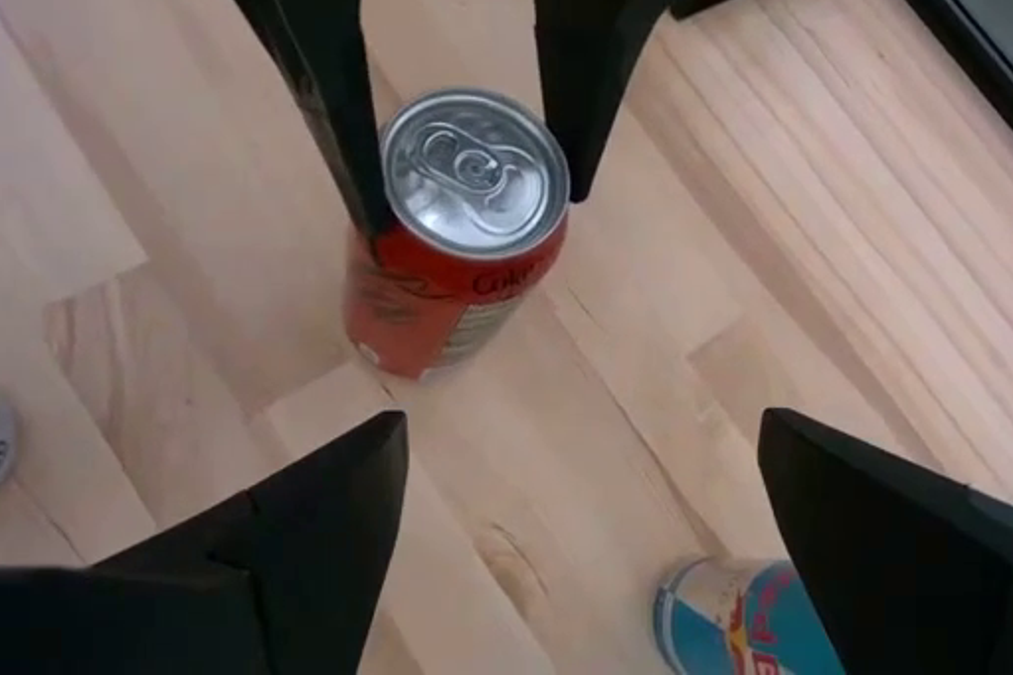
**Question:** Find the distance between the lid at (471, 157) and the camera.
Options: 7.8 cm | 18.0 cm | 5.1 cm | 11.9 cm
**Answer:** 18.0 cm

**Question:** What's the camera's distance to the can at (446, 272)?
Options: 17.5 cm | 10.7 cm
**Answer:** 17.5 cm

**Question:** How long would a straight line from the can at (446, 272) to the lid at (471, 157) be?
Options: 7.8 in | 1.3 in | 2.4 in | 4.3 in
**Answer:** 1.3 in

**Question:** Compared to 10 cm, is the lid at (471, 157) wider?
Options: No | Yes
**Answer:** No

